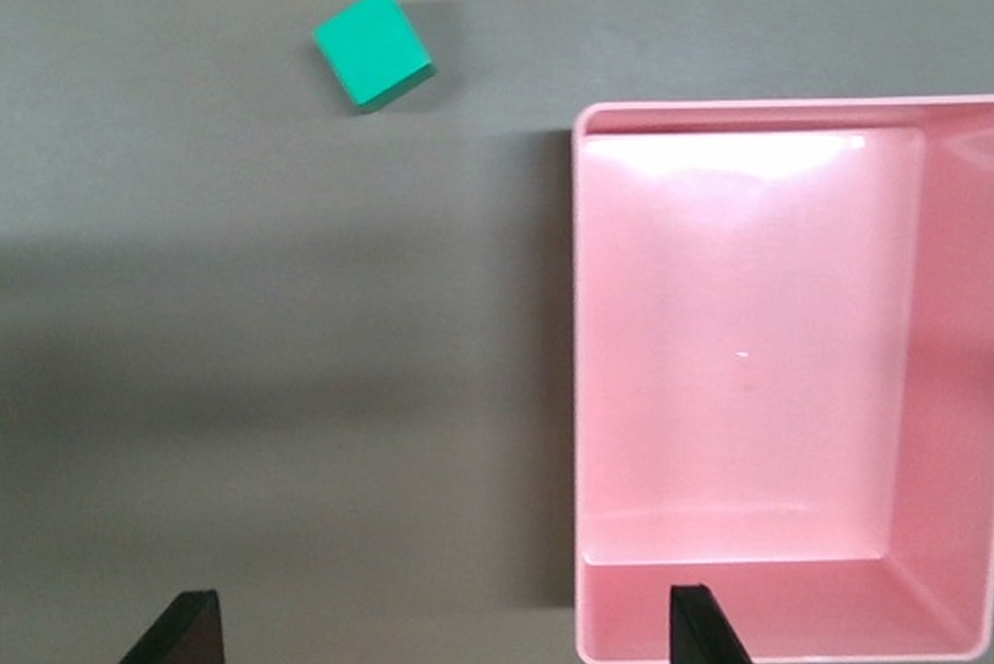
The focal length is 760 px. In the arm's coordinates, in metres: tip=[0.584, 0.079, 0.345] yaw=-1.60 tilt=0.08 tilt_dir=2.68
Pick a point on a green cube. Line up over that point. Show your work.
Green cube: at (371, 46)
Going straight down, the gripper lands at: (492, 311)
Error right in the picture ≈ -0.063 m
Error up in the picture ≈ 0.160 m
Picture right, in the arm's axes = (cos(yaw), sin(yaw)) = (cos(-1.60), sin(-1.60)) = (-0.029, -1.000)
Picture up, in the arm's axes = (-sin(yaw), cos(yaw)) = (1.000, -0.029)
Move = error right × picture right + error up × picture up = -0.063 × (-0.029, -1.000) + 0.160 × (1.000, -0.029) = (0.162, 0.058) m
New position = tip + move = (0.584, 0.079) + (0.162, 0.058) = (0.746, 0.137) m
Distance to move = √(0.162² + 0.058²) = 0.172 m
Already lined up (within 0.02 m)? 0.172 ≥ 0.02, so no
